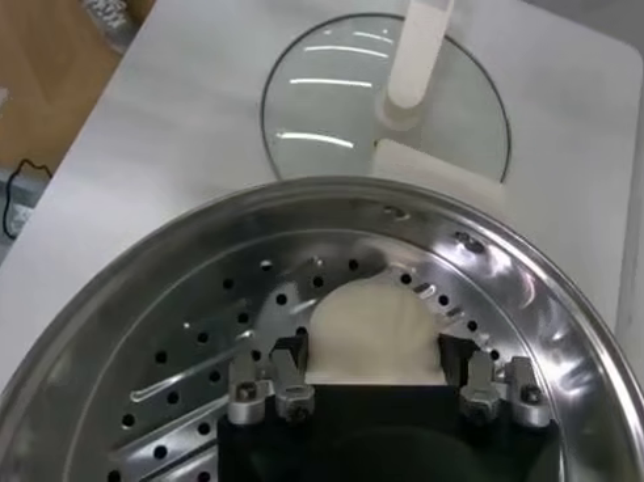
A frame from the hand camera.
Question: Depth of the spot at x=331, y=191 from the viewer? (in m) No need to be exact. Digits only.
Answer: 0.23

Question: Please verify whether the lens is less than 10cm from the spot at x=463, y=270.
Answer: no

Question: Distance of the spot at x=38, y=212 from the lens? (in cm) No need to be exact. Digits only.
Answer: 42

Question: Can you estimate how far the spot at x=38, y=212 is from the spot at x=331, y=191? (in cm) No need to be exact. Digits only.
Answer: 33

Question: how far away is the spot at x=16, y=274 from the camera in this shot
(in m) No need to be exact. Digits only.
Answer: 0.40

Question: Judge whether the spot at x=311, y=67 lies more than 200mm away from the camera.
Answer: yes

